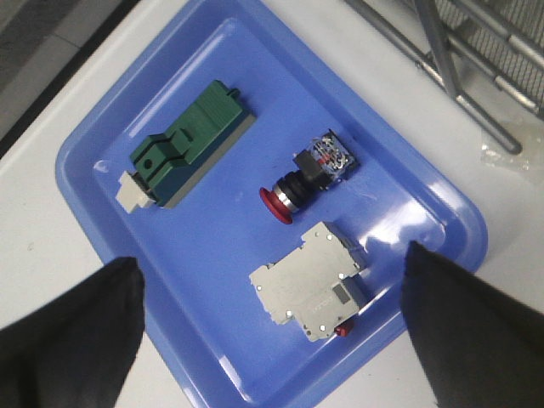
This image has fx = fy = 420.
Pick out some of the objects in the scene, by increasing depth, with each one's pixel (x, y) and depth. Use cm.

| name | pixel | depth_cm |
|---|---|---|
| clear plastic bag | [530, 160] | 29.7 |
| gray circuit breaker | [314, 286] | 30.2 |
| blue plastic tray | [206, 319] | 37.4 |

